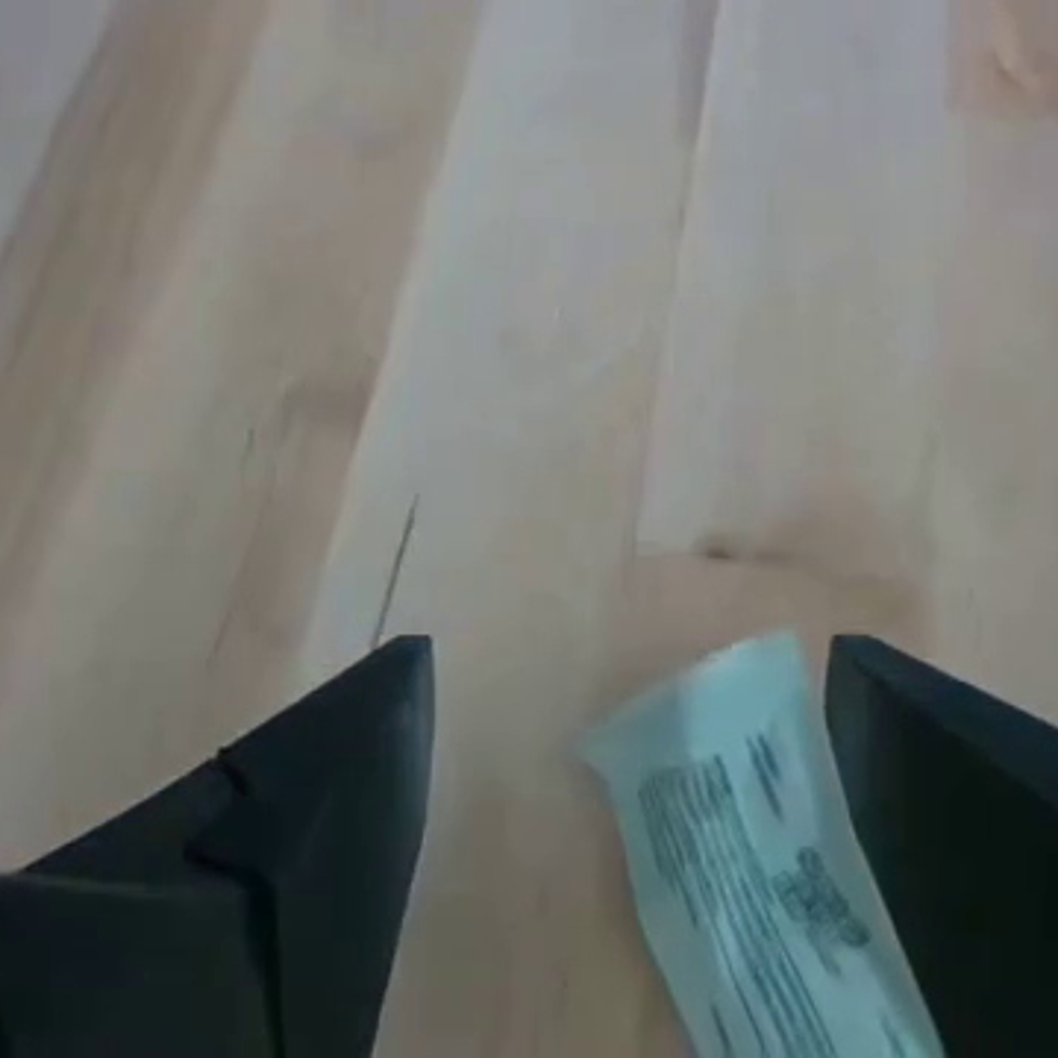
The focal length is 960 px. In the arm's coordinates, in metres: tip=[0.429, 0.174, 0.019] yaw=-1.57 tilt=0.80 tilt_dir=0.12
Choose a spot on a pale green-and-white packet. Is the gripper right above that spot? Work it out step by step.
Pale green-and-white packet: at (774, 941)
Spot straight below the gripper: (662, 728)
Offset right in the image ≈ 0.013 m
Offset up in the image ≈ -0.026 m
Image right, in the arm's axes = (cos(yaw), sin(yaw)) = (cos(-1.57), sin(-1.57)) = (0.001, -1.000)
Image up, in the arm's axes = (-sin(yaw), cos(yaw)) = (1.000, 0.001)
Move = offset right × image right + offset up × image up = 0.013 × (0.001, -1.000) + (-0.026) × (1.000, 0.001) = (-0.026, -0.013) m
New position = tip + move = (0.429, 0.174) + (-0.026, -0.013) = (0.403, 0.161) m
Length of the move = √((-0.026)² + (-0.013)²) = 0.029 m
Lined up (within 0.02 m)? 0.029 ≥ 0.02, so no
